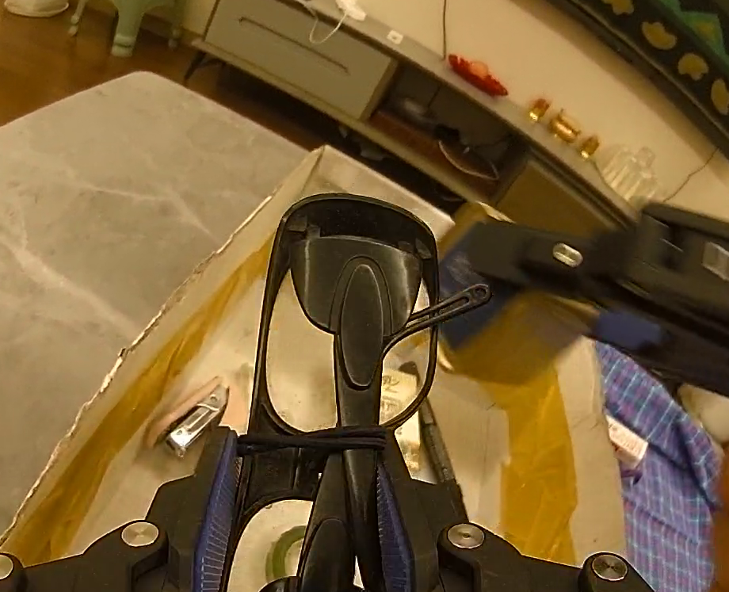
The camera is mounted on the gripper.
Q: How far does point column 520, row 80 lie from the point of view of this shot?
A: 1.56 meters
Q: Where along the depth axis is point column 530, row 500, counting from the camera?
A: 0.27 meters
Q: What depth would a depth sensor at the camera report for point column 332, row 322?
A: 0.12 meters
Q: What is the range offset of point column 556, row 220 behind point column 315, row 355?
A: 1.34 meters
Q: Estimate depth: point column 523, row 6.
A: 1.40 meters
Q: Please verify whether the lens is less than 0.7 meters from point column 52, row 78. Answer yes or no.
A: no
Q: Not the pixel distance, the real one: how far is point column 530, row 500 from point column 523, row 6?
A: 1.65 meters
